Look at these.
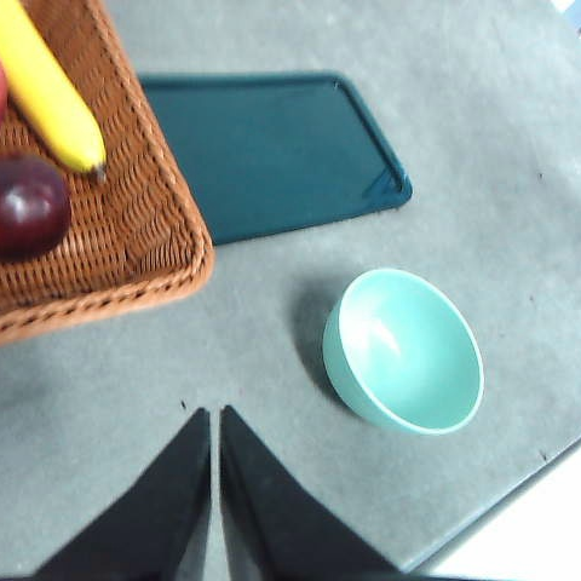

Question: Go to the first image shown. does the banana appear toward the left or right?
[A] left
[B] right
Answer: A

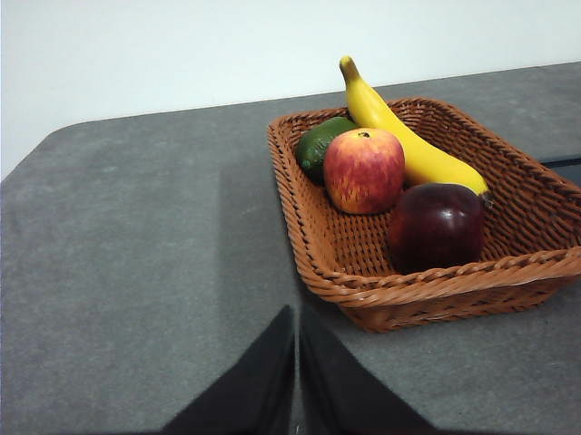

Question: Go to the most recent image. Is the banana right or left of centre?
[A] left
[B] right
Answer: B

